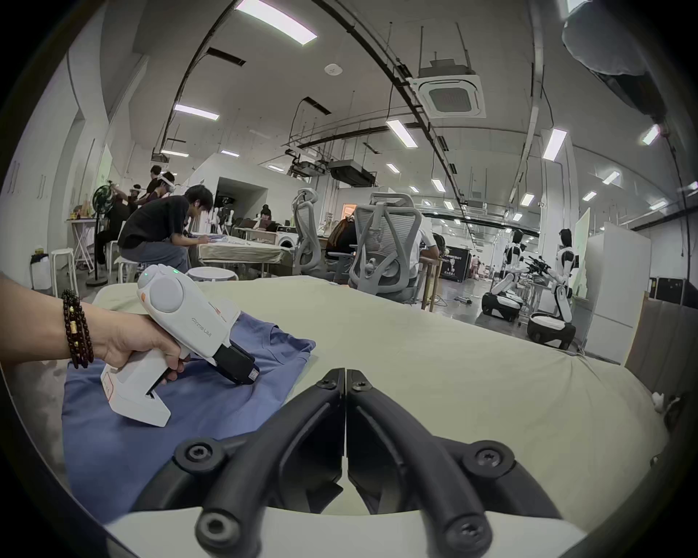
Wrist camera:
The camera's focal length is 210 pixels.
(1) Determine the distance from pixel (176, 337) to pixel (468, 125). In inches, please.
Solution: 279.8 inches
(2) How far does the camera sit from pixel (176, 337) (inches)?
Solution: 7.0 inches
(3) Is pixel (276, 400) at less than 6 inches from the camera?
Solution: no
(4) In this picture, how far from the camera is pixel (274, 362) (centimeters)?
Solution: 34.9 centimeters
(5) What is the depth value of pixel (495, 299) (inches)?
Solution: 112.9 inches
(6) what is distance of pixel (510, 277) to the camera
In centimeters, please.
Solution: 278.6 centimeters
